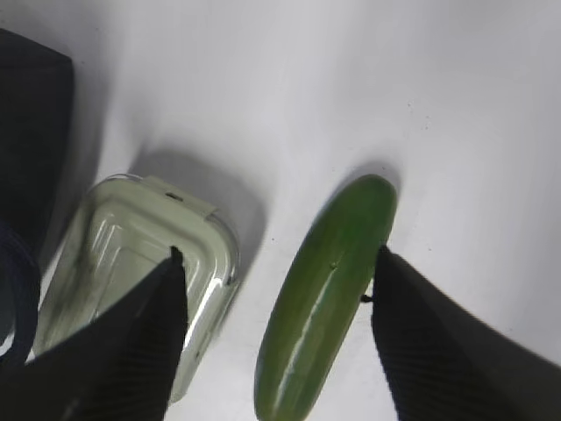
- Check whether the distance from the camera to the lunch box at (115, 273) is below 0.6 meters. (Y/N)
= Y
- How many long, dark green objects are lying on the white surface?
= There is one long, dark green object on the surface.
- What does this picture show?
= A cucumber and a pale green lidded container lie on a white surface, with dark gripper fingers reaching in from the bottom and another dark object at the left edge.
- Tell me the distance from the viewpoint to pixel (301, 195). Answer in m. Digits only.
= 0.290
- Between pixel (137, 83) and the cucumber at (329, 290), what's closest to the camera?
= cucumber at (329, 290)
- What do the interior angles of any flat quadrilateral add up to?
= 360 degrees
